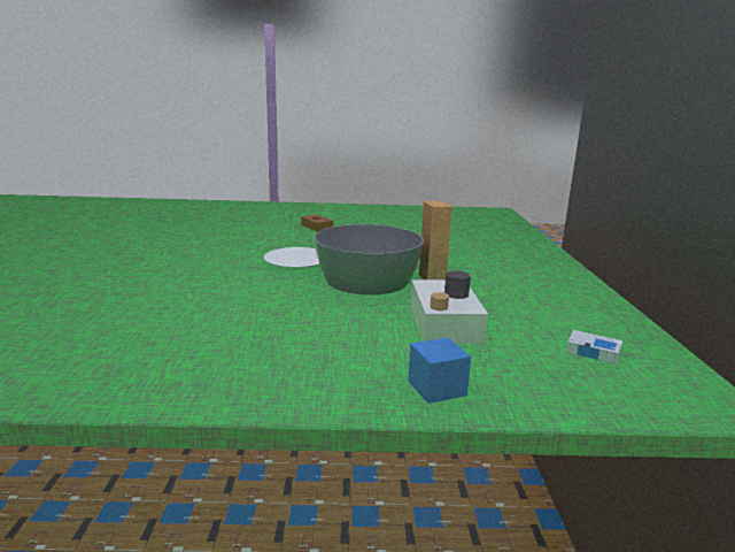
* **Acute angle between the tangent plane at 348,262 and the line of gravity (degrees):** 11
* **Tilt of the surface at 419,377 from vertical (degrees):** 0
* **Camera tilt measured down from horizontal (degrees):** 19
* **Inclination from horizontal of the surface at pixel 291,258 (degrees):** 1
